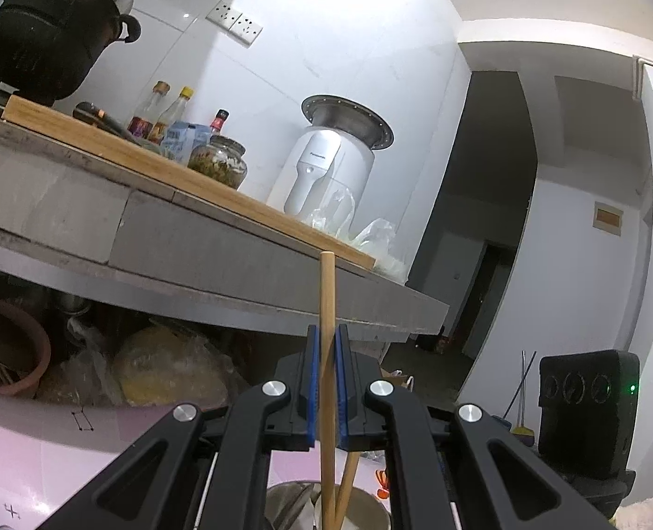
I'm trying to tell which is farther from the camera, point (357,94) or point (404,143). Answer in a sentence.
Looking at point (357,94) and point (404,143), the one further back is point (404,143).
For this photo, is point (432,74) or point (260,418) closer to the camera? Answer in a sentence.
Comparing point (432,74) with point (260,418), the nearer to the camera is point (260,418).
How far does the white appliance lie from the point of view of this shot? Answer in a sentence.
The camera is separated from the white appliance by 0.64 meters.
